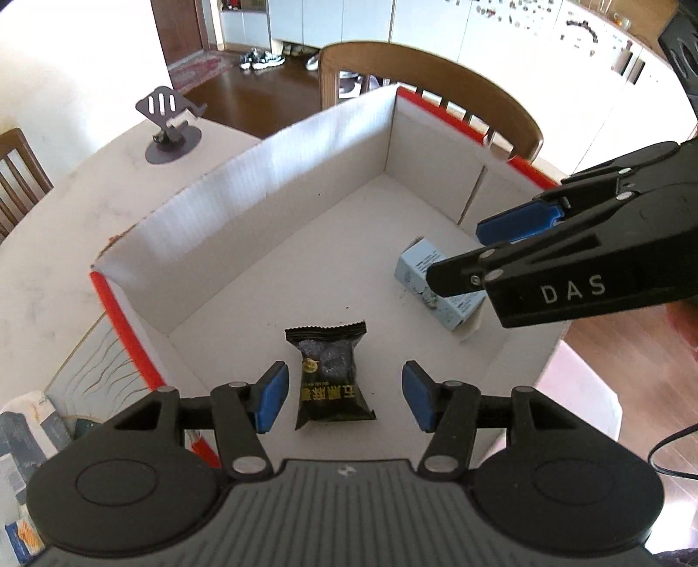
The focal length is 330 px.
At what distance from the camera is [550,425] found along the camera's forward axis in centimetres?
7.2

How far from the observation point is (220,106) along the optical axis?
168.8 centimetres

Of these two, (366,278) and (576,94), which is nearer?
(366,278)

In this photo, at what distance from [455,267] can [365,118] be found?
173mm

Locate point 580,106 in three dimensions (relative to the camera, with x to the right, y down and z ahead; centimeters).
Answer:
(113.0, -89.0, 107.8)

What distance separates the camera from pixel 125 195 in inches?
12.62

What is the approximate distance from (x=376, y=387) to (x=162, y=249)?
17.8 cm

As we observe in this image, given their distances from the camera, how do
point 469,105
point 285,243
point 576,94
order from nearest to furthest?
1. point 285,243
2. point 469,105
3. point 576,94

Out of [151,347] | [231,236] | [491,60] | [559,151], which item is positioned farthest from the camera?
[559,151]

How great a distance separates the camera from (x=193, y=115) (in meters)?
0.326

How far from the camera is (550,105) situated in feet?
3.905

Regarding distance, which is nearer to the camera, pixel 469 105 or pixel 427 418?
pixel 427 418

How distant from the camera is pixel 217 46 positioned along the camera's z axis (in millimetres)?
2106

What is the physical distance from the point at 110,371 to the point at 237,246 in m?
0.163

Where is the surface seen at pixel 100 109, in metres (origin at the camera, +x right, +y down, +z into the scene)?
(-0.826, -0.614, 0.736)

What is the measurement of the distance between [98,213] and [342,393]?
35.7cm

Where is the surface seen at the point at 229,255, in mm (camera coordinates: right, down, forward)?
(-92, -28, 246)

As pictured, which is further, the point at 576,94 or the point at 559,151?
the point at 559,151

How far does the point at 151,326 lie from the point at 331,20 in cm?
215.0

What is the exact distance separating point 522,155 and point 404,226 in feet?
1.037

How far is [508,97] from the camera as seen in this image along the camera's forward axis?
16.58 inches

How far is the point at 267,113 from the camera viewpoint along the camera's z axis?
1640mm

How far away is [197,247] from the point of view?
0.212m
